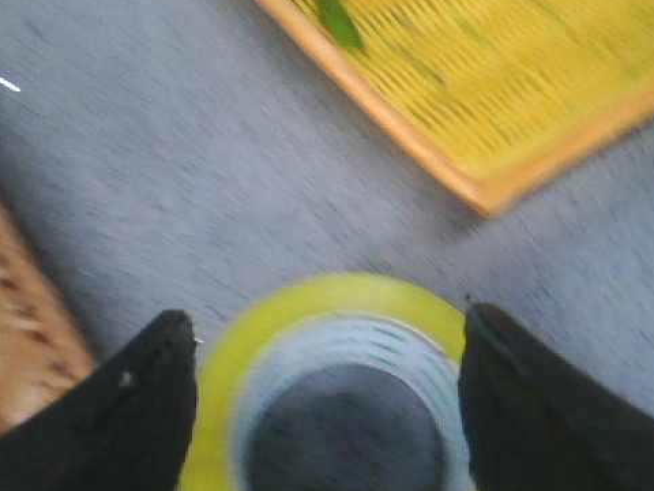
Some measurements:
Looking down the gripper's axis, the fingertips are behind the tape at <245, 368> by 10 cm.
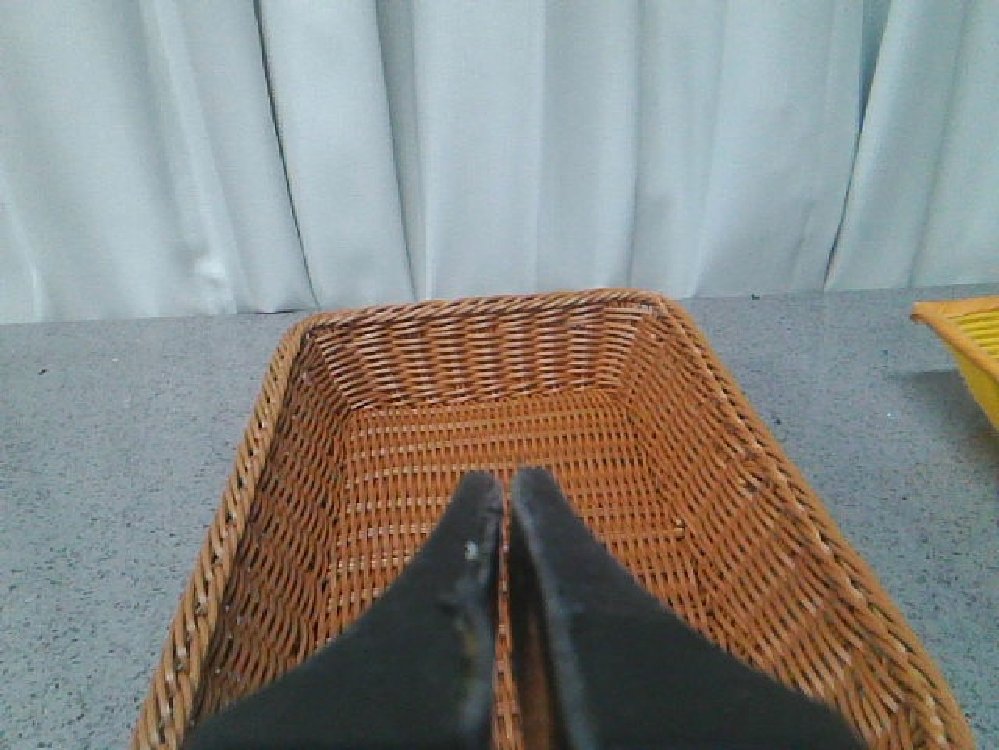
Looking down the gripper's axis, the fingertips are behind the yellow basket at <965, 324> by 34 cm.
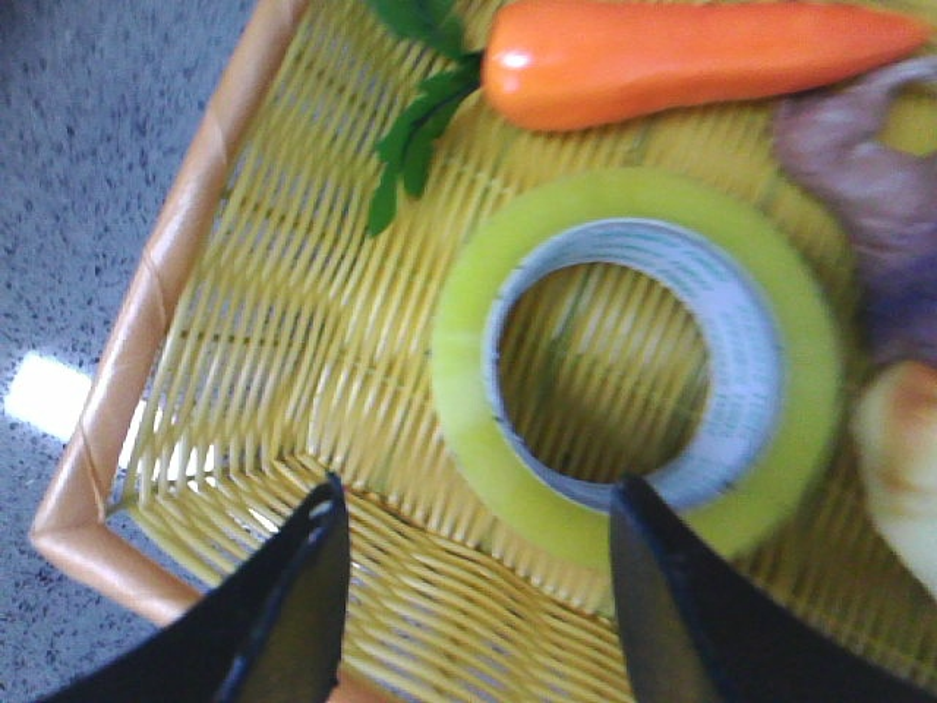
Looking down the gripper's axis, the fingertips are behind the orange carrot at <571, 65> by 14 cm.
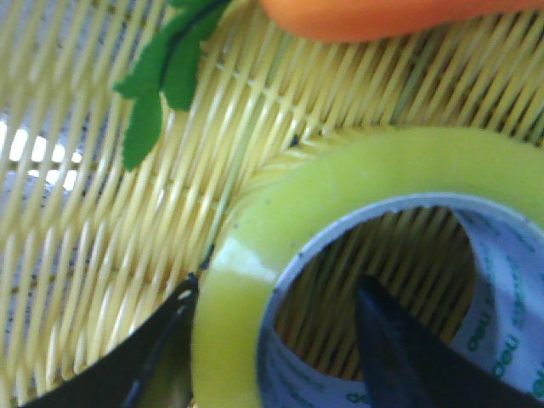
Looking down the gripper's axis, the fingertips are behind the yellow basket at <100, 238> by 3 cm.
